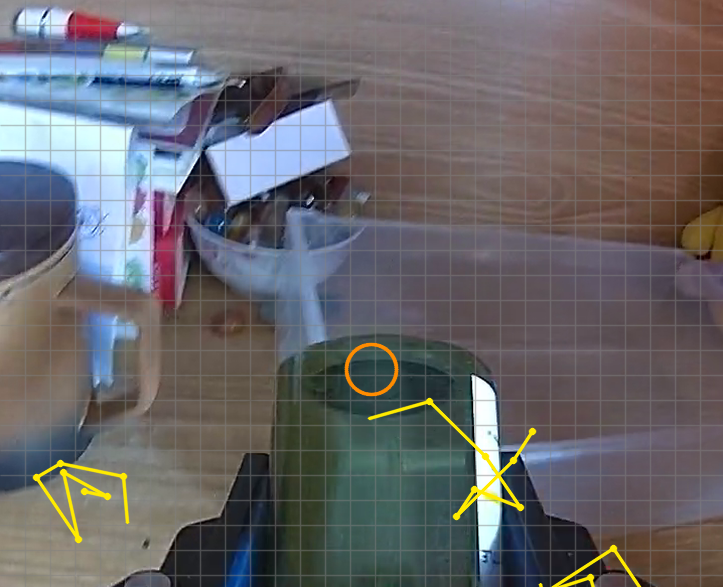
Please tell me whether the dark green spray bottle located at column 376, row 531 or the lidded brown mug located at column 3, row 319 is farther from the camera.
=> The lidded brown mug
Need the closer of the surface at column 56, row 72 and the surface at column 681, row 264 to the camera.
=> The surface at column 56, row 72
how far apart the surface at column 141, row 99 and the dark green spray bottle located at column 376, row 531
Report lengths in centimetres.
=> Approximately 24.9 cm
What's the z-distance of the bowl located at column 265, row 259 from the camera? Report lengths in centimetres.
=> Approximately 34.2 cm
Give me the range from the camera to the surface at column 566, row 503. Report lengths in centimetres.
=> Approximately 24.2 cm
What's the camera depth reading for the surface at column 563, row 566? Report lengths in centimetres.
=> Approximately 8.0 cm
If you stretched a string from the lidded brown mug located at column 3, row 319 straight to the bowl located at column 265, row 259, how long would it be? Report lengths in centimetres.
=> Approximately 17.0 cm
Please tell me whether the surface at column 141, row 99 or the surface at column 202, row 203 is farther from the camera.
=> The surface at column 202, row 203
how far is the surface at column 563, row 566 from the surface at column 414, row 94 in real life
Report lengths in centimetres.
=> Approximately 37.1 cm
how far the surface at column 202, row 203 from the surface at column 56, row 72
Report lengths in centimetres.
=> Approximately 11.6 cm
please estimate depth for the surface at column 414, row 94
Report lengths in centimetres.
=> Approximately 40.6 cm
